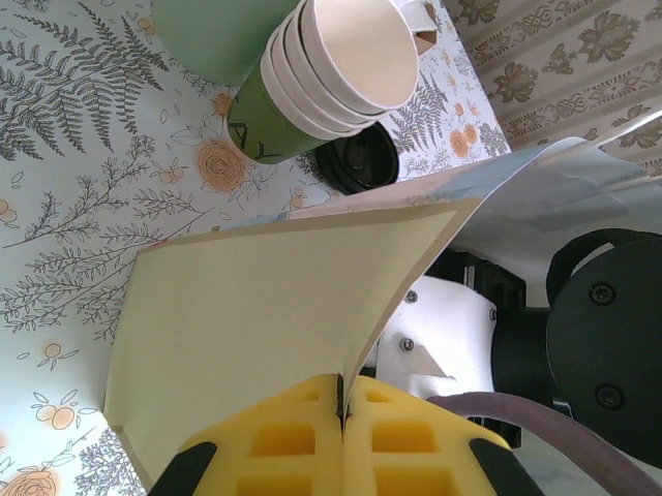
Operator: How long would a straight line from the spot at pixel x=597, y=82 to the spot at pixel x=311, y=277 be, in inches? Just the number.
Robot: 26.5
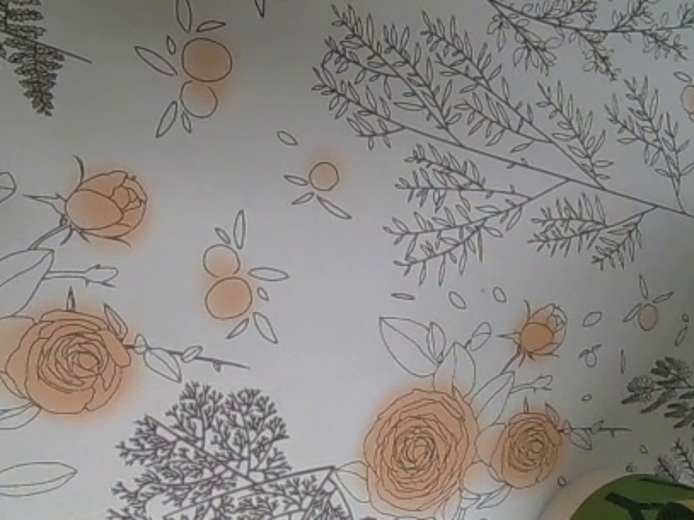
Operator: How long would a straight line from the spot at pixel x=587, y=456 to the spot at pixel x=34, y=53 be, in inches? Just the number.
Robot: 8.3
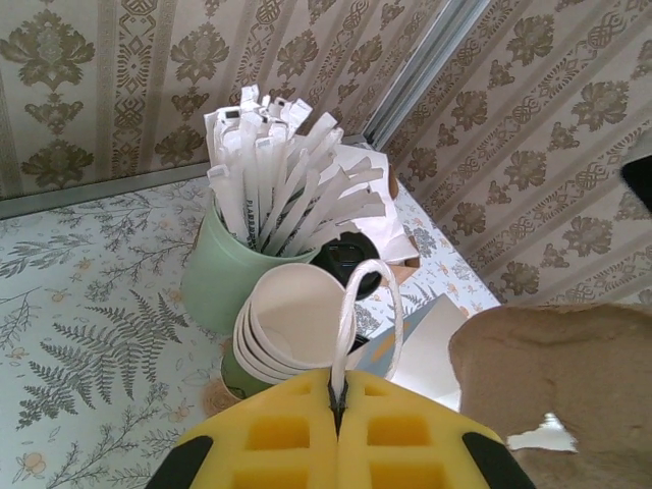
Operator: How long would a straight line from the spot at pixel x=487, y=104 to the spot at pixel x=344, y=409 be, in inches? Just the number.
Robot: 27.5
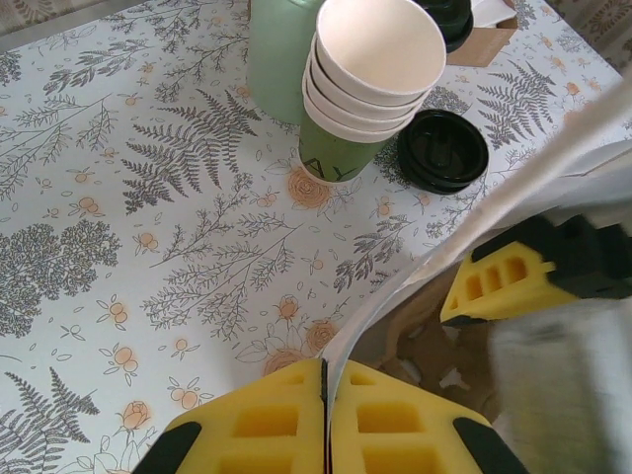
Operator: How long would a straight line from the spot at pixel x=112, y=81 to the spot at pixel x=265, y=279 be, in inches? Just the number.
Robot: 9.6
